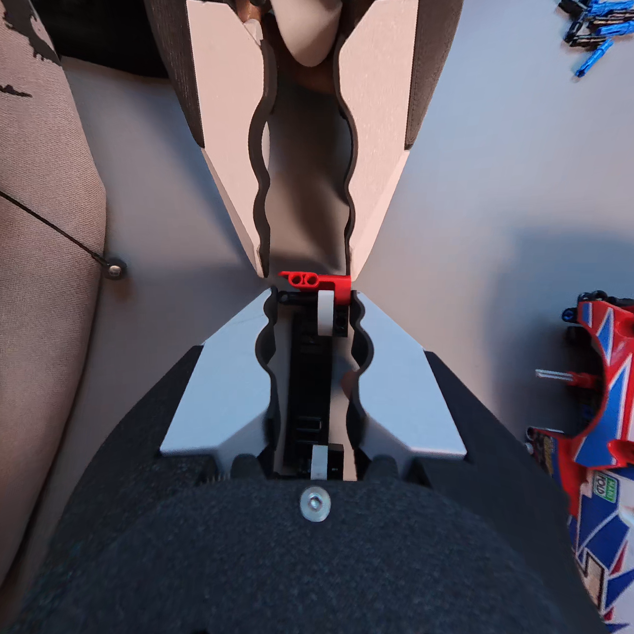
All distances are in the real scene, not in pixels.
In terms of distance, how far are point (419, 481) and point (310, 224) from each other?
0.140 metres

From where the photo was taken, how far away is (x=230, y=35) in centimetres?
8.9

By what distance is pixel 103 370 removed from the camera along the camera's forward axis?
160mm

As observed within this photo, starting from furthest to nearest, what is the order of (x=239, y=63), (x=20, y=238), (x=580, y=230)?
(x=580, y=230) → (x=20, y=238) → (x=239, y=63)

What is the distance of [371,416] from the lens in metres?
0.070

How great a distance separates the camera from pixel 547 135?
15.9 centimetres

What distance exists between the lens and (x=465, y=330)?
0.499 ft

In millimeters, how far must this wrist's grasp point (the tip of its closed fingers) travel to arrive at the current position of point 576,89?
198

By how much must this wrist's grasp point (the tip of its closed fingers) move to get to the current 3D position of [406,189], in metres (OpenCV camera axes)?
(0.054, -0.063, 0.008)

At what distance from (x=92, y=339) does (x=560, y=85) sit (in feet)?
1.058

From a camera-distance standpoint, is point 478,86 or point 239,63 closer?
point 239,63

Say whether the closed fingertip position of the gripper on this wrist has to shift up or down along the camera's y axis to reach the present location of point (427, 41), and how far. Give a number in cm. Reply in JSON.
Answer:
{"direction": "up", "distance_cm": 7.5}

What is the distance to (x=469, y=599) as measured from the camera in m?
0.039

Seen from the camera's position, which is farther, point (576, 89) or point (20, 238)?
point (576, 89)

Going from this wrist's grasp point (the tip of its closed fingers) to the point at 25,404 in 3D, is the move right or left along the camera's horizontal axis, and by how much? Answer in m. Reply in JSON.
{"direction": "left", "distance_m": 0.148}

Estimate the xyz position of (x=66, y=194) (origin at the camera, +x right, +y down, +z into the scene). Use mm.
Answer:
(-138, -67, 147)

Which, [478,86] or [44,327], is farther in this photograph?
[478,86]

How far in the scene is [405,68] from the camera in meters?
0.090

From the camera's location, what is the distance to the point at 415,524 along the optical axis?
4.7 centimetres

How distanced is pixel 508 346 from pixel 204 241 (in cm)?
18.8

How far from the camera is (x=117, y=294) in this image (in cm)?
16.3

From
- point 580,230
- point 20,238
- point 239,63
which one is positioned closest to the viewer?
point 239,63

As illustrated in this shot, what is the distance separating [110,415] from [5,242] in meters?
0.103

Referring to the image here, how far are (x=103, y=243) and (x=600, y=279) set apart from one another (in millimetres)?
293

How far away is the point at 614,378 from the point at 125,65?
310 millimetres

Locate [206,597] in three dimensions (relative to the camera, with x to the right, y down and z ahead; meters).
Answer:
(-0.016, 0.041, 0.039)

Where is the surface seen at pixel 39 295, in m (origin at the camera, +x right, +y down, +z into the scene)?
(-0.143, -0.011, 0.137)
